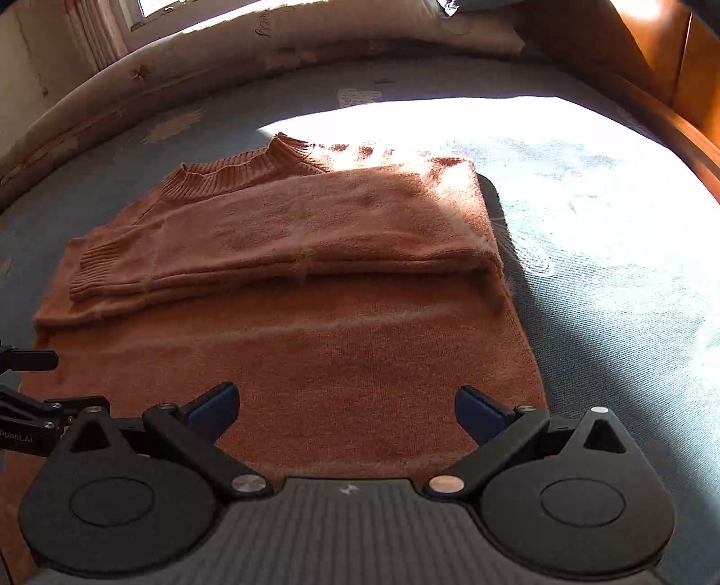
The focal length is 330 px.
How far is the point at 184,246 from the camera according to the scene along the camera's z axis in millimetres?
251

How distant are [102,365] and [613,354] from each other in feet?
1.16

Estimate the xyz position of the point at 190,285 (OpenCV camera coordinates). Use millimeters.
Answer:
(-117, -19, 230)

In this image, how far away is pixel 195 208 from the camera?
0.902 feet

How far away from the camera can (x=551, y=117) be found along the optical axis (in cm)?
33.1

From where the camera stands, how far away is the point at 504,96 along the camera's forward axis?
378 millimetres

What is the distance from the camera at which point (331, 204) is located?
24.2 cm

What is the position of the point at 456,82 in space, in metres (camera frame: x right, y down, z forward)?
(0.172, -0.360, 0.421)

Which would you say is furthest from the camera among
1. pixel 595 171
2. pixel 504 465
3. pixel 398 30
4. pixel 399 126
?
pixel 398 30

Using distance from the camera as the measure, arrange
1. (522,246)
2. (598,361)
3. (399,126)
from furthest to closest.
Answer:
(399,126) → (522,246) → (598,361)

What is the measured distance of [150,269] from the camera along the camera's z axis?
0.24m

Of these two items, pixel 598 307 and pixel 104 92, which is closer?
pixel 598 307

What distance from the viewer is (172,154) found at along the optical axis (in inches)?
16.21

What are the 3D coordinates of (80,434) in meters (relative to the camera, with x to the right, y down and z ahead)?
(-0.073, 0.034, 0.066)

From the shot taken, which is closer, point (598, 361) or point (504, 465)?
point (504, 465)

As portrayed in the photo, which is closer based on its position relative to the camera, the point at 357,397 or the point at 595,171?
the point at 357,397

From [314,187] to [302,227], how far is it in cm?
5.0

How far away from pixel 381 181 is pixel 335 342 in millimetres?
142

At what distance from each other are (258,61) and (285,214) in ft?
2.13

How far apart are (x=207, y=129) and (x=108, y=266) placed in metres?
0.30

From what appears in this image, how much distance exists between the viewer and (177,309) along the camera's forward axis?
0.730 ft

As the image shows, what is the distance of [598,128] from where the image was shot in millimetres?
310

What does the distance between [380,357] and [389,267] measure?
60mm
